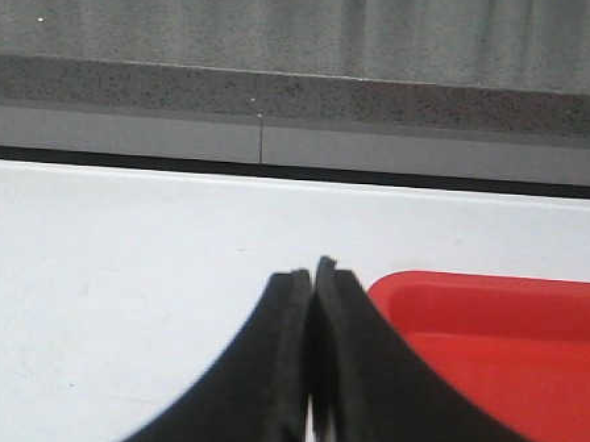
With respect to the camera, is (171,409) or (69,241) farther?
(69,241)

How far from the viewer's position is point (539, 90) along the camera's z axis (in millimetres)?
515

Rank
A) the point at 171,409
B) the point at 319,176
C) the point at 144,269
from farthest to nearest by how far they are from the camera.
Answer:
the point at 319,176
the point at 144,269
the point at 171,409

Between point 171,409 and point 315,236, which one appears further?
point 315,236

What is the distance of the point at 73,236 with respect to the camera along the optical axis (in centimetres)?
47.8

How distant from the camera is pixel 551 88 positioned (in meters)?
0.519

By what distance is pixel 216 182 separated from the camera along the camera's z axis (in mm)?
558

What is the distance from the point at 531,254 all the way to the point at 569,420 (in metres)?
0.163

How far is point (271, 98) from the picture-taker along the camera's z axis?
53.0cm

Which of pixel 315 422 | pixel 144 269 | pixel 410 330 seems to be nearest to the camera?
pixel 315 422

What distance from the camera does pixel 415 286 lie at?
1.291 feet

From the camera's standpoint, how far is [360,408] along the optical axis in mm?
77

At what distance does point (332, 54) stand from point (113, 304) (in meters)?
0.297

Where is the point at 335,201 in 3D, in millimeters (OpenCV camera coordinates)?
(34, -16, 540)

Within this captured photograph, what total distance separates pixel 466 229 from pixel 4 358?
336mm

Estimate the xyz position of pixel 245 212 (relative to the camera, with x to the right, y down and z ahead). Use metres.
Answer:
(-0.039, -0.007, 0.518)

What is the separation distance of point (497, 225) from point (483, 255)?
0.049 meters

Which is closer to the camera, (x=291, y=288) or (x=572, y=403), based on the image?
(x=291, y=288)

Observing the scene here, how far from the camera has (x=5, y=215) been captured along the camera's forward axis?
0.498 meters

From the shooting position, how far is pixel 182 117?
21.77 inches

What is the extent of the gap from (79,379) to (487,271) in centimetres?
27.8

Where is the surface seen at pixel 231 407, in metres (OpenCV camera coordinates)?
(-0.007, 0.021, 0.077)

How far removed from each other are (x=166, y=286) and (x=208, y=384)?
357 mm
